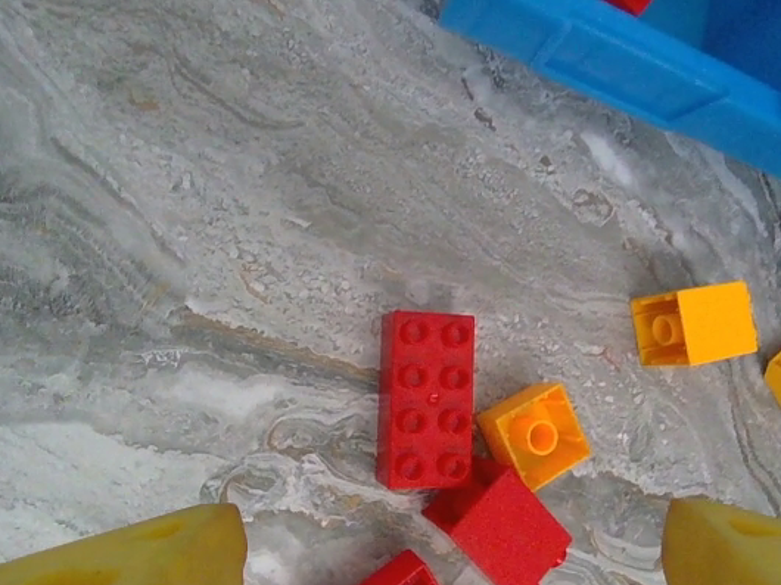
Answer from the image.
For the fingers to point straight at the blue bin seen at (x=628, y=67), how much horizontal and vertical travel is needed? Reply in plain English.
0.068 m to the right and 0.063 m up, then it's aligned.
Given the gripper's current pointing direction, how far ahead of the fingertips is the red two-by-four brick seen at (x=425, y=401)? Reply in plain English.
The red two-by-four brick seen at (x=425, y=401) is 0.107 m ahead.
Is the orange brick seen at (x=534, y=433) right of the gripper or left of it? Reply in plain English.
Right, as far as I can tell.
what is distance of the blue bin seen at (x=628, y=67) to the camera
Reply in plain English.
Looks like 0.222 m.
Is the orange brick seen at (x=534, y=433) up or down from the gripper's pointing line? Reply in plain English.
In the tool frame, pointing straight at the orange brick seen at (x=534, y=433) requires the gripper to move down.
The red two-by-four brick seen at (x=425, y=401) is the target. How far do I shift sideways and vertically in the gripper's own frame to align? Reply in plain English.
To line the gripper up with the red two-by-four brick seen at (x=425, y=401) in its own frame, it should move 0.009 m to the left and 0.047 m down.
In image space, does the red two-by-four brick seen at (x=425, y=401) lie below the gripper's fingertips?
No.
